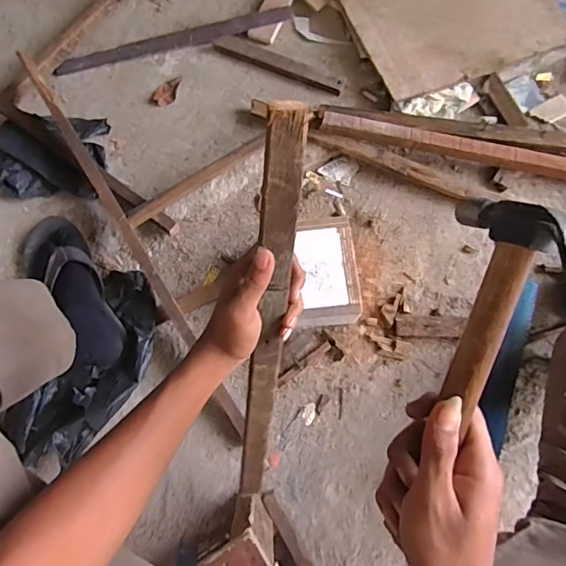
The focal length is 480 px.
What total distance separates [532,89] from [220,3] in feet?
2.067

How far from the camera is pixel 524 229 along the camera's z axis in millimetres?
303

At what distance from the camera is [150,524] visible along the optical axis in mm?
754

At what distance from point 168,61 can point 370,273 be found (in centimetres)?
55.6

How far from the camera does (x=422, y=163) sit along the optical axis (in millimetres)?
881

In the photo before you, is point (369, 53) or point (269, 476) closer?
point (269, 476)

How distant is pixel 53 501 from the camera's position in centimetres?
36.1

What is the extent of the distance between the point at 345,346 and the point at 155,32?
716 mm

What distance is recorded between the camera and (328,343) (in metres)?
0.802

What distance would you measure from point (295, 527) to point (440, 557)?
1.633ft

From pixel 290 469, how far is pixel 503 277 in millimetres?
565

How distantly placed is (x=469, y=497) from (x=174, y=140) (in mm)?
737

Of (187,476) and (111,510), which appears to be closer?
(111,510)

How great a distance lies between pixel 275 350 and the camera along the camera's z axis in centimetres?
48.9

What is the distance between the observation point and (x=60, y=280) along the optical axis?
0.746 metres

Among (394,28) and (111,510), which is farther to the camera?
(394,28)

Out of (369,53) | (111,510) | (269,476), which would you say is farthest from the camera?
(369,53)

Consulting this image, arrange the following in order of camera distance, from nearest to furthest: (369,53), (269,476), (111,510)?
1. (111,510)
2. (269,476)
3. (369,53)

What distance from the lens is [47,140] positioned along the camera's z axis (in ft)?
2.690

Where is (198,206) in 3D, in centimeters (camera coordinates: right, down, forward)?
(-15.4, -14.0, 84.1)

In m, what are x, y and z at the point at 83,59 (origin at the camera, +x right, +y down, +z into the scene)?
(-0.388, -0.436, 0.873)

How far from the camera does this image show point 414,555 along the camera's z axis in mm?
323

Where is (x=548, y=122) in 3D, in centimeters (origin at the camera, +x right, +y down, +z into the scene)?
(49.5, -30.4, 89.8)
